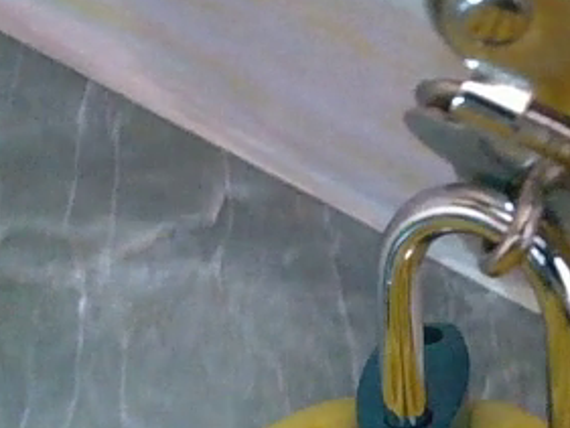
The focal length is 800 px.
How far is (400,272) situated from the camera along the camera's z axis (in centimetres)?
7.1

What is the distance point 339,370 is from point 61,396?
37 mm

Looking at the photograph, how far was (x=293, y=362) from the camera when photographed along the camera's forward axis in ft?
0.37

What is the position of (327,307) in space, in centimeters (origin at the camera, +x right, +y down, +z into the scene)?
(0.6, 1.3, 11.6)

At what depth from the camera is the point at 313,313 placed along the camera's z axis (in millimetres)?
116

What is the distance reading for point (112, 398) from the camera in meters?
0.12

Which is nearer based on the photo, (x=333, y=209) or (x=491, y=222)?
(x=491, y=222)

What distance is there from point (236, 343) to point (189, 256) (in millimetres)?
14

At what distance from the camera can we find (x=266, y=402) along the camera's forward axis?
11.3 centimetres

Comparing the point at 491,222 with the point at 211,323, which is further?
the point at 211,323

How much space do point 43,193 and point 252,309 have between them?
35 millimetres

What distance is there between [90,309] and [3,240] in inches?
0.65

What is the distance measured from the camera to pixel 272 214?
0.12 meters

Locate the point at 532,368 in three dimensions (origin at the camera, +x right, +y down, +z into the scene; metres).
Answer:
(0.035, 0.022, 0.111)

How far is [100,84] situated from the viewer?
0.13m

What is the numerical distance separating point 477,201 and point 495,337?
52 millimetres

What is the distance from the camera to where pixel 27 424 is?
0.11 meters

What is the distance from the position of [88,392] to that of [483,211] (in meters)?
0.07

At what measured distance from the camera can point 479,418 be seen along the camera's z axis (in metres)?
0.09

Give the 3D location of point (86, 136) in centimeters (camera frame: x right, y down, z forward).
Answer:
(-2.9, -1.2, 12.6)
